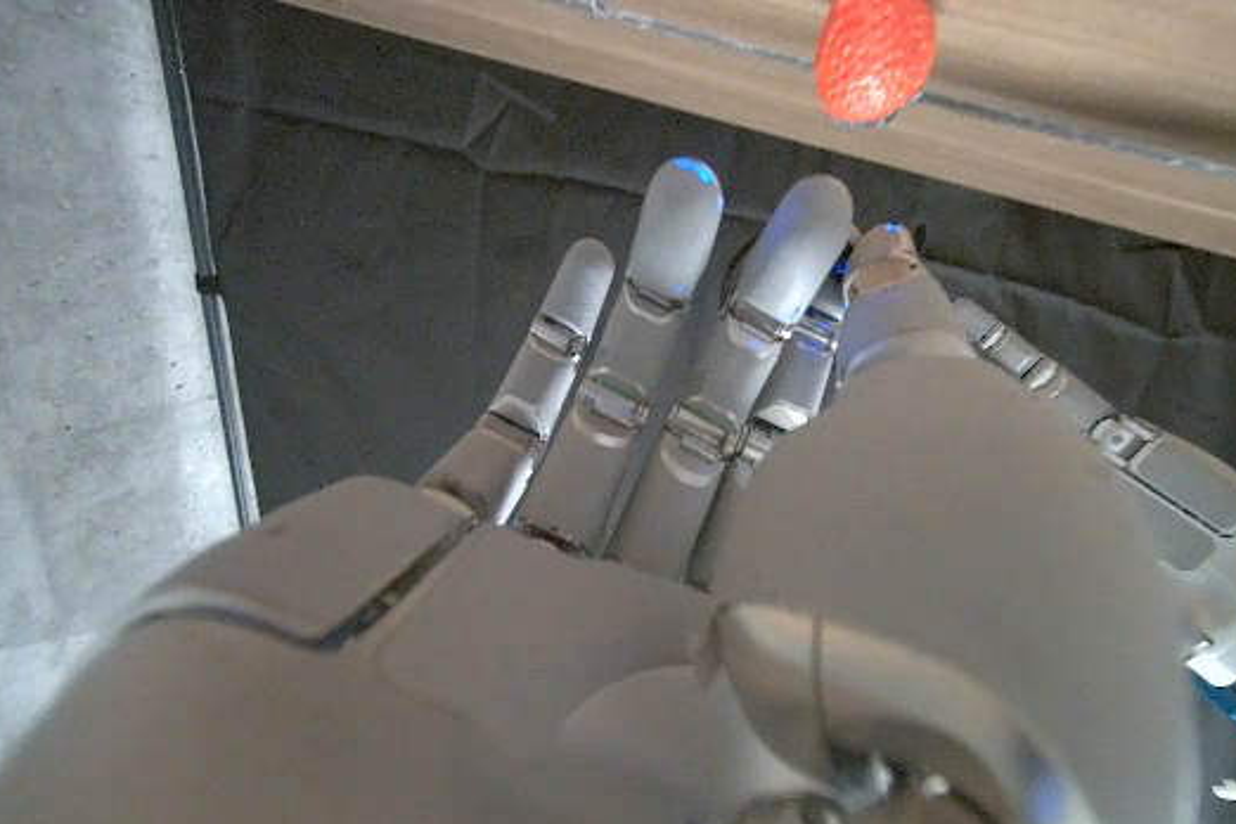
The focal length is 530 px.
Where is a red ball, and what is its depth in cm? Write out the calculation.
Location: (872, 55)
Endpoints: (815, 63), (934, 63)
Span in pixels = 934 - 815 = 119 px
Real span ~ 4.3 cm
Distance from the camera = focal length * real span / span in pixels = 530 * 4.3 / 119 = 19.2 cm
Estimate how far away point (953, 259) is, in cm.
60.0
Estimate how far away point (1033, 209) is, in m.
0.57
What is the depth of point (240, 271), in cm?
72.3
